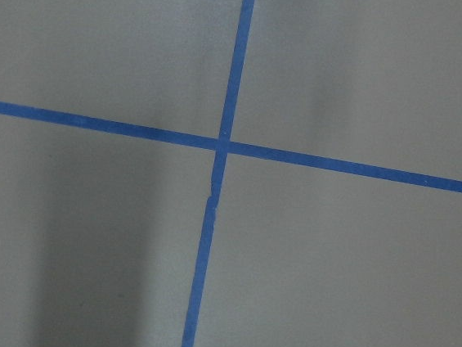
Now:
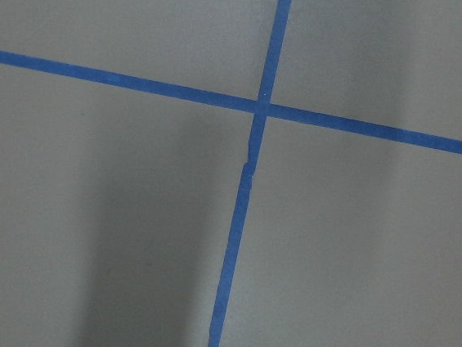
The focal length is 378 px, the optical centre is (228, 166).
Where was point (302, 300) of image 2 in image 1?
[265, 320]
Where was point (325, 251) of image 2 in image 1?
[283, 274]
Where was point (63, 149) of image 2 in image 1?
[31, 190]
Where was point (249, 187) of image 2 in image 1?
[213, 218]
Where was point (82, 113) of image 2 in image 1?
[49, 154]
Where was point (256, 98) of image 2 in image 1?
[217, 137]
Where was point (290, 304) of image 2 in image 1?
[254, 325]
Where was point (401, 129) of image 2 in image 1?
[346, 162]
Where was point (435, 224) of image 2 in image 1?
[378, 244]
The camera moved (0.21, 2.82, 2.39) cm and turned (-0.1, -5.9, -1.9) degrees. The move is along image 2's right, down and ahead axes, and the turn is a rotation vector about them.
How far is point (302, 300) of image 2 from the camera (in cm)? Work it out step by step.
Match in image 1: (265, 320)
Lens distortion: small
Corrected for the turn = (265, 320) rotated by (0.1, 5.9, 1.9) degrees = (300, 323)
Shift in y = 323 - 300 = 23 px
Pixels from centre = 323 - 166 = 157 px
Depth = (focal length * move down - pixels from centre * move ahead) / shift = (378 * 2.82 - 157 * 2.39) / 23 = (1065.96 - 375.23) / 23 = 690.73 / 23 = 30.0 cm
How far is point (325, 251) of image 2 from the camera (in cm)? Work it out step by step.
Match in image 1: (283, 274)
Lens distortion: small
Corrected for the turn = (283, 274) rotated by (0.1, 5.9, 1.9) degrees = (320, 278)
Shift in y = 278 - 251 = 27 px
Pixels from centre = 278 - 166 = 112 px
Depth = (focal length * move down - pixels from centre * move ahead) / shift = (378 * 2.82 - 112 * 2.39) / 27 = (1065.96 - 267.68) / 27 = 798.28 / 27 = 29.6 cm
